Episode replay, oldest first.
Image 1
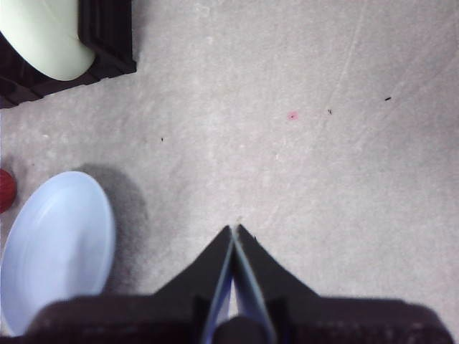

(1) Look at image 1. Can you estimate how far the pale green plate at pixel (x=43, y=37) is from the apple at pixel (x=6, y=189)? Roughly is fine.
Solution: ~25 centimetres
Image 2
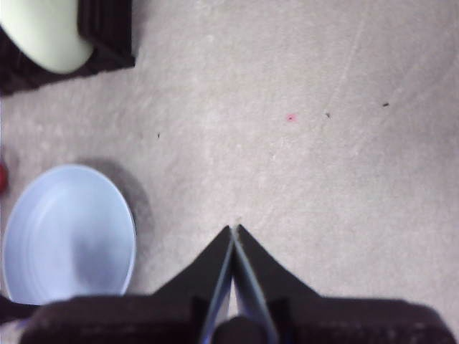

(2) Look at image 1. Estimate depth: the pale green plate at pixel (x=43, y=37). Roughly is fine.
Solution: ~31 centimetres
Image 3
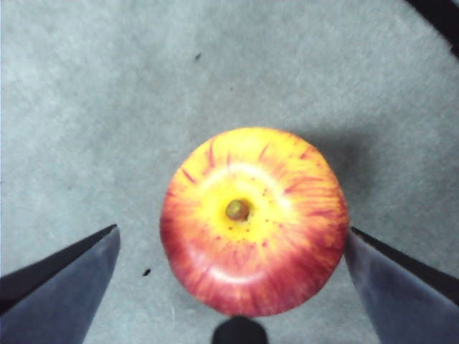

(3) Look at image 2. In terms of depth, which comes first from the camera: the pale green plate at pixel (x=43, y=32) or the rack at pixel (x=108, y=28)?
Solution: The pale green plate
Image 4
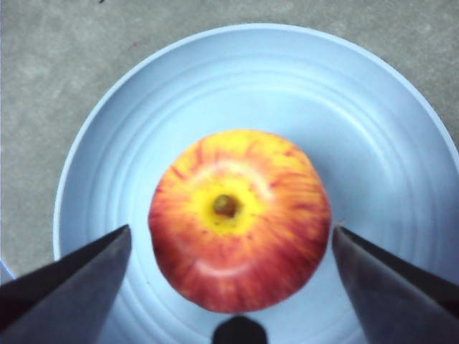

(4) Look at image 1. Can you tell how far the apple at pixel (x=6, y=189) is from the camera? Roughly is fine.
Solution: ~45 centimetres
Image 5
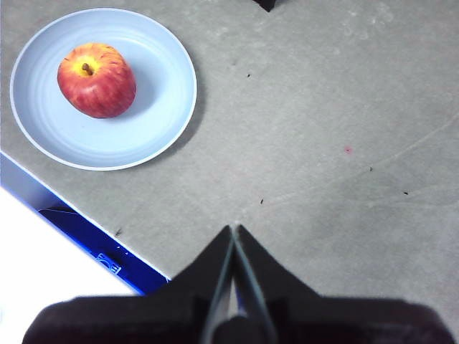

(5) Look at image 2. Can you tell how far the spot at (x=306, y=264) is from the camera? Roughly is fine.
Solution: ~31 centimetres
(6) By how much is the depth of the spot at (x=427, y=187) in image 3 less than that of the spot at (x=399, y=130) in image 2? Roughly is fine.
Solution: 14 centimetres
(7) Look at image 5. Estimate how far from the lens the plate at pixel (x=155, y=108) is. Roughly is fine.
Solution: ~39 centimetres
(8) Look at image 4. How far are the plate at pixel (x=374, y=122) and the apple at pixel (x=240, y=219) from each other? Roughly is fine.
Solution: ~11 centimetres
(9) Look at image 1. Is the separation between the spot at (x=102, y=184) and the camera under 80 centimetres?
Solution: Yes
